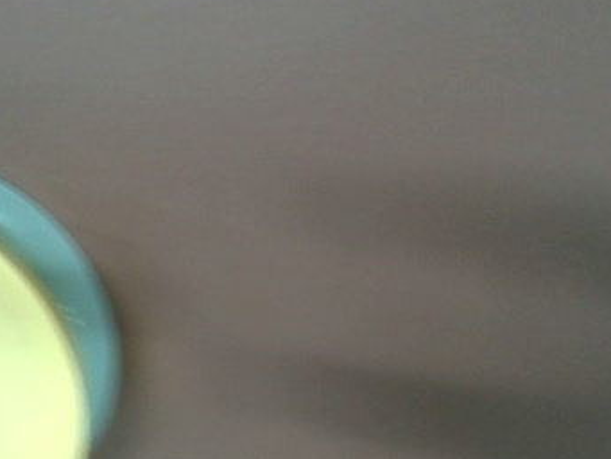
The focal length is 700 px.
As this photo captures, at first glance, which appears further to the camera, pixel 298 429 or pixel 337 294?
pixel 298 429

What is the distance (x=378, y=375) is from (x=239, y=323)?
67 mm

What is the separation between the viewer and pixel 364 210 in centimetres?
29.5

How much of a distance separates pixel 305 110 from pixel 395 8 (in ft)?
0.172

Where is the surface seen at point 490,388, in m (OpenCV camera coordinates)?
(0.081, 0.070, 0.308)

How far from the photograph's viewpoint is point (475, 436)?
12.41 inches

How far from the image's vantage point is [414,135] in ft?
0.935

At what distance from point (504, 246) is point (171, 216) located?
143 mm

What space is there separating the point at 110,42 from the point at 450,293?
179mm

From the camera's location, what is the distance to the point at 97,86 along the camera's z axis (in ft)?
0.972

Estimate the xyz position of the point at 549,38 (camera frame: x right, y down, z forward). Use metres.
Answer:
(0.091, -0.072, 0.269)

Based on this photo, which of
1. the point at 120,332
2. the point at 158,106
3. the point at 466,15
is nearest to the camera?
the point at 466,15

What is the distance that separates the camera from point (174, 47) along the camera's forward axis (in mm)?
288

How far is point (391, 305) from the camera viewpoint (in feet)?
0.999

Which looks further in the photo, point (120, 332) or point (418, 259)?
point (120, 332)

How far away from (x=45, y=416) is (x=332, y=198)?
6.76 inches

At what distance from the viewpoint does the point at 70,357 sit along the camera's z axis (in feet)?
0.991

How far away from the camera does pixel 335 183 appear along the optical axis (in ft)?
0.965

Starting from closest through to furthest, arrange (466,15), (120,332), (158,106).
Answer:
1. (466,15)
2. (158,106)
3. (120,332)

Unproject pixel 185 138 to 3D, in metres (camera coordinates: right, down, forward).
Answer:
(-0.052, -0.039, 0.297)

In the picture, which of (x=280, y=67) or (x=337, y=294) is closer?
(x=280, y=67)

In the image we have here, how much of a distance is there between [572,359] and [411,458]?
0.279 feet

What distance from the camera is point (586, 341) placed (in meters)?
0.297
